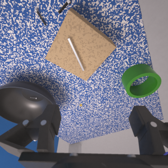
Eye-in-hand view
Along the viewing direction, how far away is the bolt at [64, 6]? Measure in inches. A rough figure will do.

8

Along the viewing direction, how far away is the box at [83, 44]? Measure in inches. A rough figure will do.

9

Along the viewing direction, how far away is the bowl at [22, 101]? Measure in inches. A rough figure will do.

16

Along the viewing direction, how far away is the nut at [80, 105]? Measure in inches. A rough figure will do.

17

